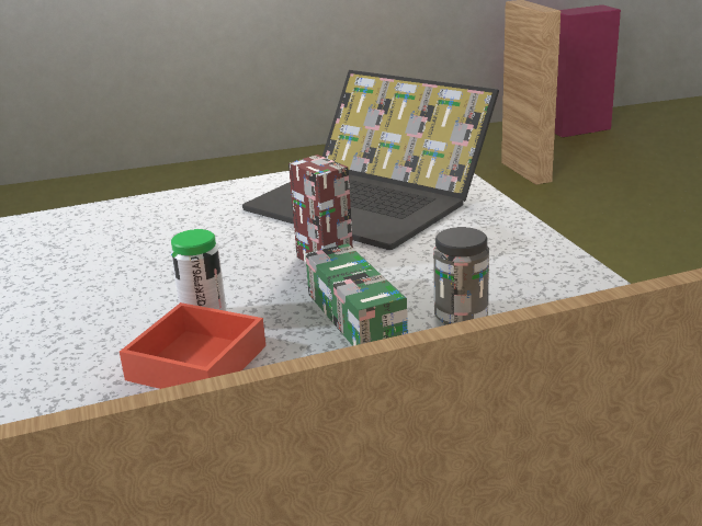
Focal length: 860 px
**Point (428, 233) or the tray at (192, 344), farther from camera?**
point (428, 233)

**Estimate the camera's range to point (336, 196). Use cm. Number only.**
136

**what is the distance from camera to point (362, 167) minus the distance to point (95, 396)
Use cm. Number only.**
64

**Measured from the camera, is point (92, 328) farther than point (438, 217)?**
No

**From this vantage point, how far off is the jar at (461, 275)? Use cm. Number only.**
118

